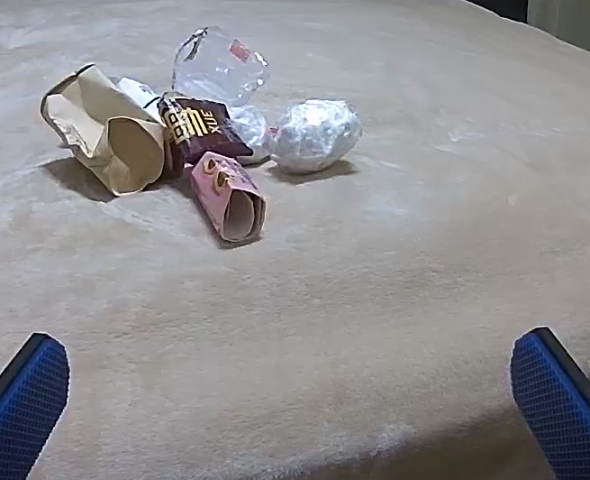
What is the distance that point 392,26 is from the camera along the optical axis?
35.70 inches

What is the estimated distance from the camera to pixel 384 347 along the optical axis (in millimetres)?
285

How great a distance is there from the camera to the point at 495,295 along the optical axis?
1.051ft

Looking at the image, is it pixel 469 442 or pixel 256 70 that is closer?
pixel 469 442

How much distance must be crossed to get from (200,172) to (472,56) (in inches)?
22.96

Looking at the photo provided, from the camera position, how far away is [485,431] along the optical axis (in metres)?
0.279

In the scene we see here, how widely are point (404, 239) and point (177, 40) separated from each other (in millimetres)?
500

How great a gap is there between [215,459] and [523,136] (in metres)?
0.413

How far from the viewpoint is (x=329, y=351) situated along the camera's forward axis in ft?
0.915

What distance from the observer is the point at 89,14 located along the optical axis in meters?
0.852

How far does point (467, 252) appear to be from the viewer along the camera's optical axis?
340mm

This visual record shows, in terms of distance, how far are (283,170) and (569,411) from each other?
13.02 inches

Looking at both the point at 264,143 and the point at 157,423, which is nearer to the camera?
the point at 157,423

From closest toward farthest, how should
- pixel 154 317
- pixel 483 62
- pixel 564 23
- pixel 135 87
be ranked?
pixel 154 317 → pixel 135 87 → pixel 483 62 → pixel 564 23

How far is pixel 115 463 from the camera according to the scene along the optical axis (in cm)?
22.2

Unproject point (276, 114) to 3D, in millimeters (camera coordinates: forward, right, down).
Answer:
(504, -17, -116)

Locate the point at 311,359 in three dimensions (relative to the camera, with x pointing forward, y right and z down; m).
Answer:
(0.274, 0.008, 0.060)

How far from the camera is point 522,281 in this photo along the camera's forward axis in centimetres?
33.0

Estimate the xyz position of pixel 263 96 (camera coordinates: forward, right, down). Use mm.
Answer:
(538, -31, -141)

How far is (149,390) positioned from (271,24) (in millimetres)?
717

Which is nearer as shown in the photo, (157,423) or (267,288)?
(157,423)

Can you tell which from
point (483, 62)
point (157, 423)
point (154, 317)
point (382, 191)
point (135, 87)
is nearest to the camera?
point (157, 423)

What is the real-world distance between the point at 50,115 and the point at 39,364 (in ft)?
0.989
